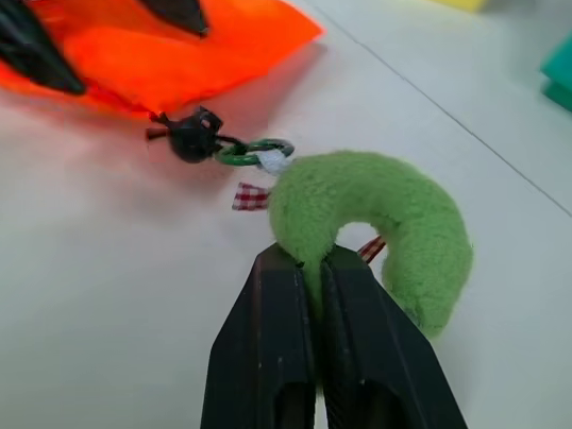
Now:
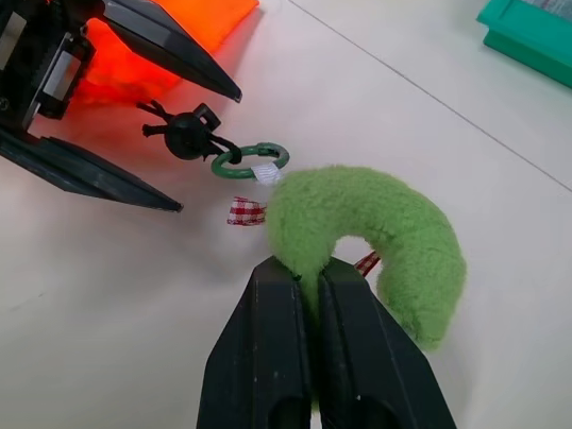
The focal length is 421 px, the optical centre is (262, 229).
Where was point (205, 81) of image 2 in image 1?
moved
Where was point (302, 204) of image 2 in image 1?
moved
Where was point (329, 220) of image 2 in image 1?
moved
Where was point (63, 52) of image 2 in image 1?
moved
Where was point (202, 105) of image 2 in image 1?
moved
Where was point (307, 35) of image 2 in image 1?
[364, 69]
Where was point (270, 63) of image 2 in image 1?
[324, 94]
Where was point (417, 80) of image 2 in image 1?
[474, 128]
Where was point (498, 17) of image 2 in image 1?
[567, 72]
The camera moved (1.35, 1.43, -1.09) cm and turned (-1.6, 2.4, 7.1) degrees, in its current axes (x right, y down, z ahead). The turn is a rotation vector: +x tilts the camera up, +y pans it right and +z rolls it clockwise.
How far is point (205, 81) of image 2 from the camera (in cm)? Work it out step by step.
Match in image 1: it moved, so can't triangulate
Depth by eye ≈ 16.8 cm
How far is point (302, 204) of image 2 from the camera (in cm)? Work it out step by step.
Match in image 1: it moved, so can't triangulate
Depth by eye ≈ 8.8 cm
